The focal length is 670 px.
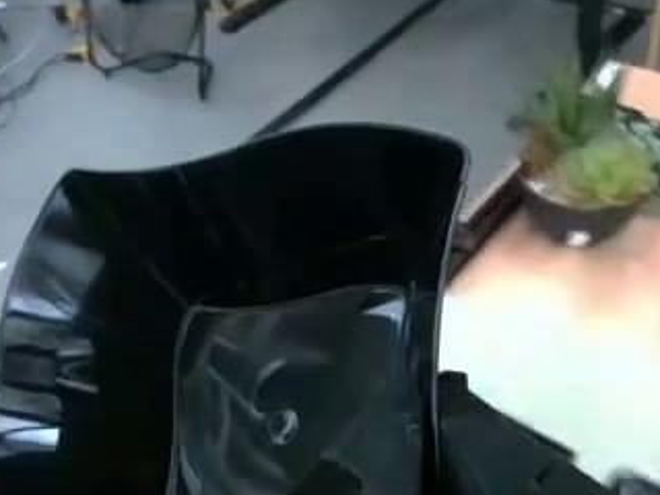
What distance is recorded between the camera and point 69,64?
2710 mm

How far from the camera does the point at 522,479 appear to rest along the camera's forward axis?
0.227 feet

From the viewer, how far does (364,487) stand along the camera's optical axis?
6.8 centimetres

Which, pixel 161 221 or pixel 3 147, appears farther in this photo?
pixel 3 147

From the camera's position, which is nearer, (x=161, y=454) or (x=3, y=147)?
(x=161, y=454)

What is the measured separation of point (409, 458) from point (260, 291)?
108mm

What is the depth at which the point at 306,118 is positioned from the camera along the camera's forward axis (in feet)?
7.258

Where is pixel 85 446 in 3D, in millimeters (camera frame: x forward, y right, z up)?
(160, -59, -48)

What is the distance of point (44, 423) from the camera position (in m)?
0.157

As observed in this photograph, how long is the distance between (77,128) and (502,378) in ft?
7.217

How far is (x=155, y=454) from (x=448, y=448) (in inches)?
4.29

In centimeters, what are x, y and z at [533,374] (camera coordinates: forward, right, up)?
(46.3, 14.3, -9.0)

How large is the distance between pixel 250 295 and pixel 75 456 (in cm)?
5.9

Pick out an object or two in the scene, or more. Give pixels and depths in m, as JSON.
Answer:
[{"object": "plate", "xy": [234, 382], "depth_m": 0.170}]

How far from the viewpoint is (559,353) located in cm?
47.1

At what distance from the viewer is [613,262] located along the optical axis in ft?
1.715

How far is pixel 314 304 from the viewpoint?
0.574ft
